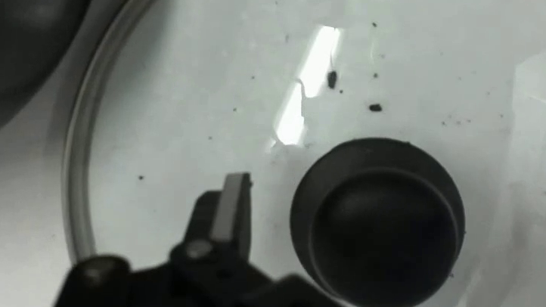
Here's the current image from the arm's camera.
> Looking at this photo, what's the depth of the surface at <76, 29>? (in metres)
0.205
> Let me know the depth of the surface at <526, 206>. (in metres)
0.218
> How much distance separates the camera from the surface at <149, 242>? (in metres)
0.241
> Could you work out the distance between the surface at <179, 138> and the surface at <58, 275>? (in metres)
0.083
